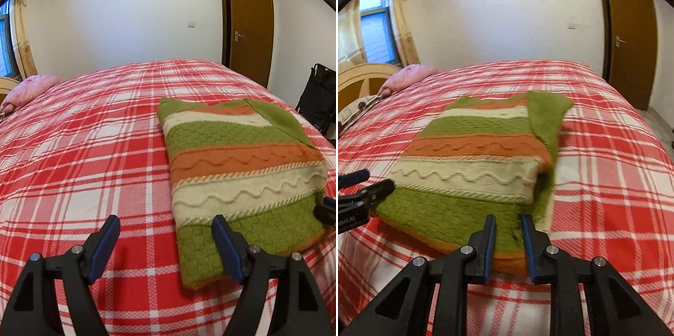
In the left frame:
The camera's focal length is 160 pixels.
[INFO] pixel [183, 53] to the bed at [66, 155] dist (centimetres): 211.9
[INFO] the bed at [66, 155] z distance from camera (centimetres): 23.3
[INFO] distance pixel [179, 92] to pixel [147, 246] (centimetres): 39.6
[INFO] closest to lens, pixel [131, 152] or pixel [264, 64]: pixel [131, 152]
